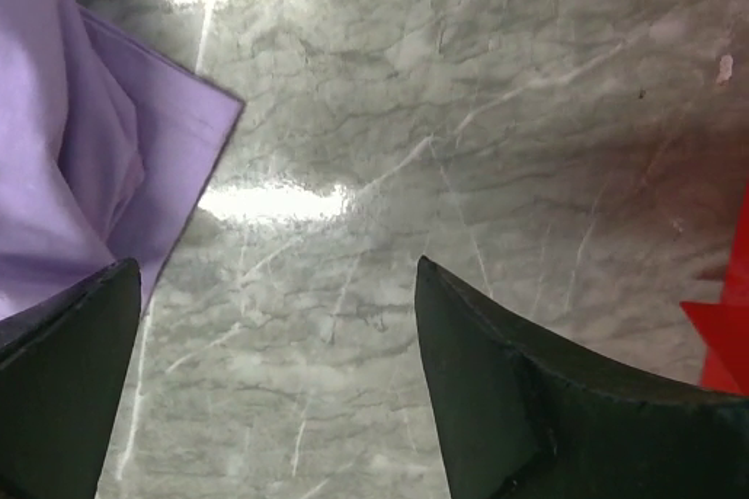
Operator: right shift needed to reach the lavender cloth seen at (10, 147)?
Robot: no
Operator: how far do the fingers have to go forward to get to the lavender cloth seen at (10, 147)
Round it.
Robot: 0.04 m
